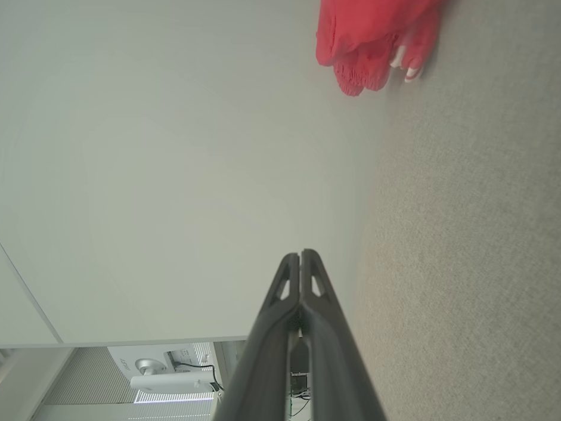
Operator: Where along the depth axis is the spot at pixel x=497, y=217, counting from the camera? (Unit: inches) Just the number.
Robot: 5.9
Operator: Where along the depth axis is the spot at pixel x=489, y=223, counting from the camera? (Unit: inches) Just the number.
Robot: 6.1
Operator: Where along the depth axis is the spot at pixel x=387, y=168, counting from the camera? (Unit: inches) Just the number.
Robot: 12.5
